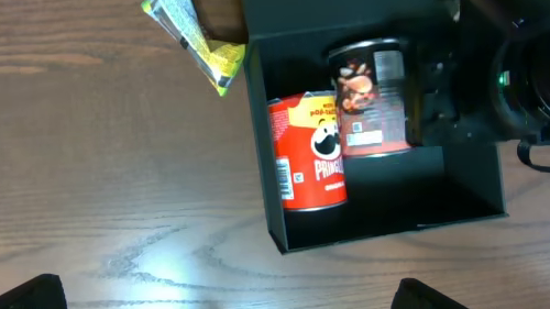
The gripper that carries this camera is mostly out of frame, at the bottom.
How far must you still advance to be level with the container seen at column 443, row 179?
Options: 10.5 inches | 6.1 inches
10.5 inches
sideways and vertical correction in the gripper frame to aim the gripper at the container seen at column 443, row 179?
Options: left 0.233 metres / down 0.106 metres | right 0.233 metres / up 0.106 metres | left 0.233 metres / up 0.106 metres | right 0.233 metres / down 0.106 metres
right 0.233 metres / down 0.106 metres
